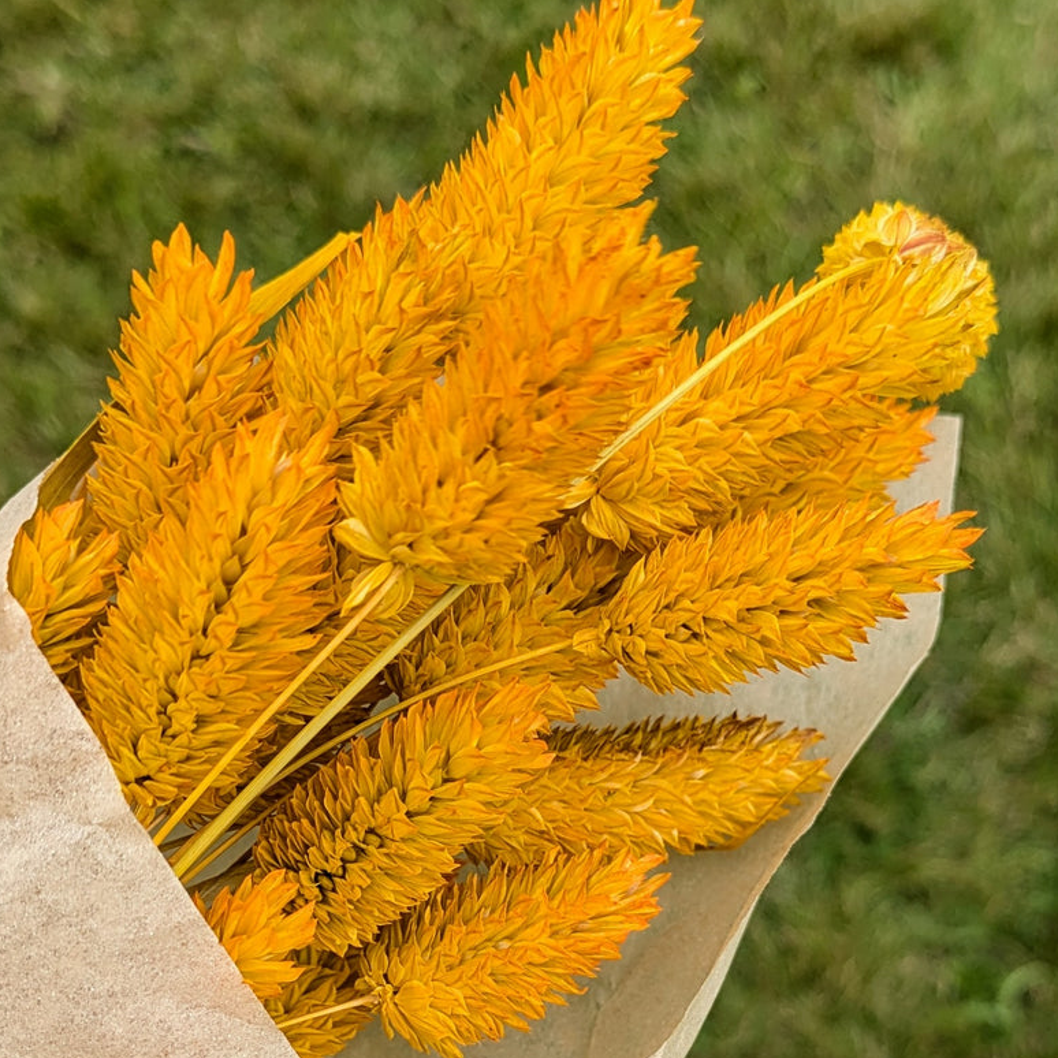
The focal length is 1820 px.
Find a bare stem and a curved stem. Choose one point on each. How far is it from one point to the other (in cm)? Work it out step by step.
Bare stem: pixel (327, 1010), depth: about 22.2 cm
Curved stem: pixel (304, 737), depth: about 21.1 cm
Offset across the image: about 3.5 cm
Depth offset = 22.2 - 21.1 = 1.1 cm
Total distance = sqrt(offset across the image^2 + depth offset^2) = sqrt(3.5^2 + 1.1^2) = 3.7 cm
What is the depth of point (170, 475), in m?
0.209
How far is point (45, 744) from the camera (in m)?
0.195
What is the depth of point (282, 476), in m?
0.191
